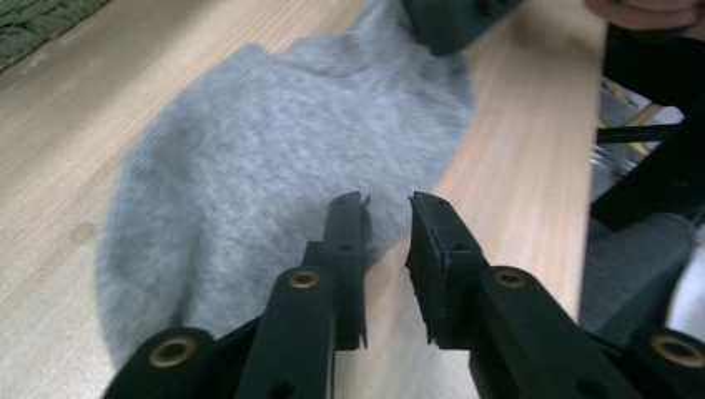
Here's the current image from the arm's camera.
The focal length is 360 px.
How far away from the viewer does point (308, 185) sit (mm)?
~104 millimeters
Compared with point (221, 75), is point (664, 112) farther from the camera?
yes
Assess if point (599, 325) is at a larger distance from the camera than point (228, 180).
yes
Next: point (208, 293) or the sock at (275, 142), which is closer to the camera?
point (208, 293)
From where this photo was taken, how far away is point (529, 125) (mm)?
~166 millimeters
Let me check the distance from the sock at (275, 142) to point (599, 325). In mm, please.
~187 millimeters
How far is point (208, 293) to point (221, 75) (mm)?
~75 millimeters
